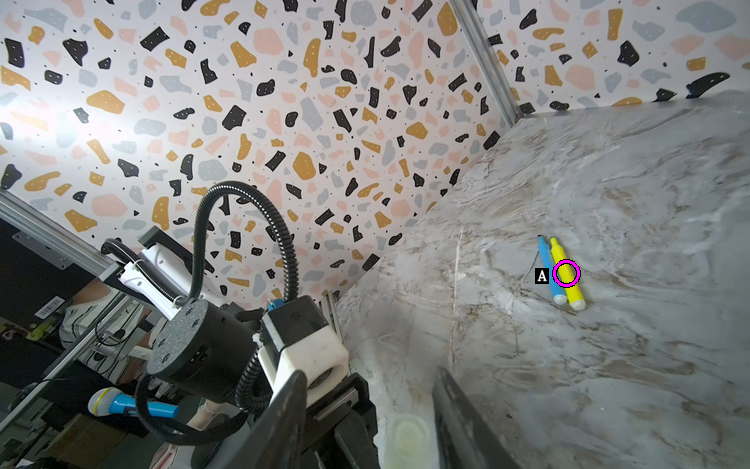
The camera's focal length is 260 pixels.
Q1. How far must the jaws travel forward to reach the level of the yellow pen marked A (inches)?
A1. I'd say 9.0 inches.

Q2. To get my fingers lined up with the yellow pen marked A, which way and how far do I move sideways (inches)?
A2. Something like 10.6 inches right.

